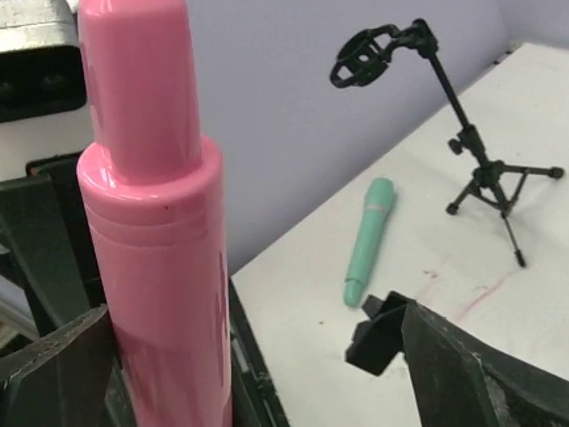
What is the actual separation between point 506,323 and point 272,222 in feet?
1.702

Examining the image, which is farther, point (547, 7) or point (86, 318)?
point (547, 7)

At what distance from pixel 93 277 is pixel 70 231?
20mm

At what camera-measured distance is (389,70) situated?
971 millimetres

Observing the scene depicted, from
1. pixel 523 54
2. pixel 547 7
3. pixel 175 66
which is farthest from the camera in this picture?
pixel 523 54

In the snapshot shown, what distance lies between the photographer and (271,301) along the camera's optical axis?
888 millimetres

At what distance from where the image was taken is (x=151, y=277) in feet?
0.370

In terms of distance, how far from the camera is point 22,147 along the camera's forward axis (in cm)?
19.7

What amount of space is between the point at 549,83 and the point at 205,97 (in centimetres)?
56.8

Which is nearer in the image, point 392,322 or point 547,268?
point 392,322

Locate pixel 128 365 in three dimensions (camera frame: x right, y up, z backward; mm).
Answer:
(-43, -42, -140)

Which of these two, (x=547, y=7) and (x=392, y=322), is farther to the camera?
(x=547, y=7)

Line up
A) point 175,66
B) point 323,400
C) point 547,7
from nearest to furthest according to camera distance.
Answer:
1. point 175,66
2. point 323,400
3. point 547,7

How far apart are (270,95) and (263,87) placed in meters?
0.019

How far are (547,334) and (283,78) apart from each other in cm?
58.4

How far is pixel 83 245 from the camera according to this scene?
0.191m

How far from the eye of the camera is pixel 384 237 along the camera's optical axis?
2.734 feet

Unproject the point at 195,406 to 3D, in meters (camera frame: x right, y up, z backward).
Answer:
(-0.026, -0.056, -0.146)

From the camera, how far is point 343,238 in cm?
89.0

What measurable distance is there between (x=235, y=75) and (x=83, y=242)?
0.732 metres

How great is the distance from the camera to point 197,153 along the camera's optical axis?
104 mm

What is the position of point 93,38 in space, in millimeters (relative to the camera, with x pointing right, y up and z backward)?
(-33, 30, -91)

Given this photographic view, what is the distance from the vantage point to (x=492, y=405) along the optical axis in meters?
0.088
